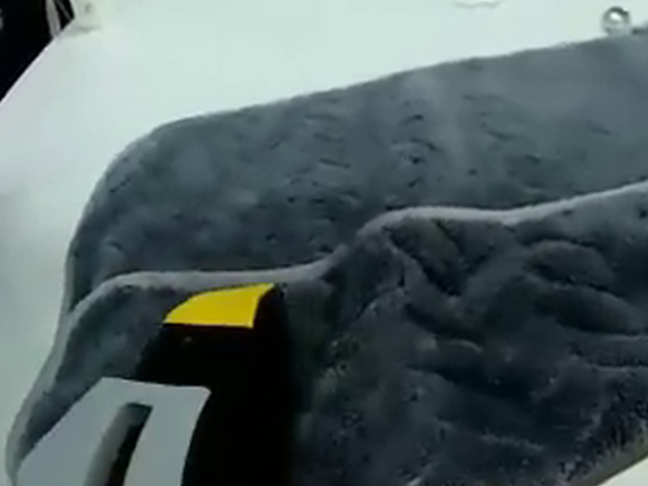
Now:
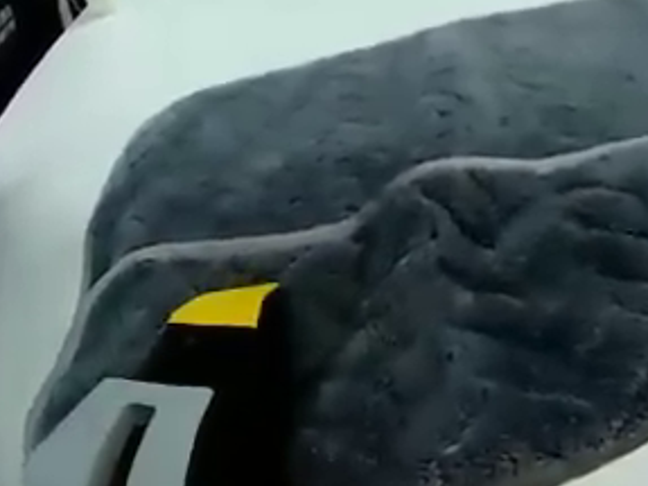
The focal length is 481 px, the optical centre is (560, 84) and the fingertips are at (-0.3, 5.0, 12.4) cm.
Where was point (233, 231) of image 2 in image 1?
[210, 265]
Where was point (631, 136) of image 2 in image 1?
[596, 190]
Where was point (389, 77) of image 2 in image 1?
[363, 121]
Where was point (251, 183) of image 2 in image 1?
[227, 217]
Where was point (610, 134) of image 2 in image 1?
[577, 187]
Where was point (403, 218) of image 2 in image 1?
[372, 264]
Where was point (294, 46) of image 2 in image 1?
[273, 80]
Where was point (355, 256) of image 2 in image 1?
[327, 296]
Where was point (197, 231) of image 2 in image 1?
[176, 262]
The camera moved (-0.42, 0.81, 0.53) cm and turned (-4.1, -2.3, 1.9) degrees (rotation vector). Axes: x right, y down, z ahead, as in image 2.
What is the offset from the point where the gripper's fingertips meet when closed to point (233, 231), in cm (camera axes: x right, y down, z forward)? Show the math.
In image 1: (210, 265)
Lens distortion: too large to triangulate
Depth by eye ≈ 13.3 cm
Right of the camera ≈ -11.4 cm
Down from the camera ≈ 5.1 cm
From the fingertips = (right, down, depth) − fingertips = (-11.4, 5.1, 13.3) − (-0.3, 5.0, 12.4) = (-11.1, 0.1, 0.9) cm
Between the fingers? no
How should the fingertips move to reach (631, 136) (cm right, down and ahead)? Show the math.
In image 1: (596, 190)
Lens distortion: too large to triangulate
Depth by eye ≈ 19.0 cm
Right of the camera = (x − centre x) × depth ÷ focal length = (631 − 560) × 19.0 ÷ 481 = 2.8 cm
Down from the camera = (y − centre y) × depth ÷ focal length = (136 − 84) × 19.0 ÷ 481 = 2.1 cm
From the fingertips = (right, down, depth) − fingertips = (2.8, 2.1, 19.0) − (-0.3, 5.0, 12.4) = (3.1, -2.9, 6.6) cm
Between the fingers? no
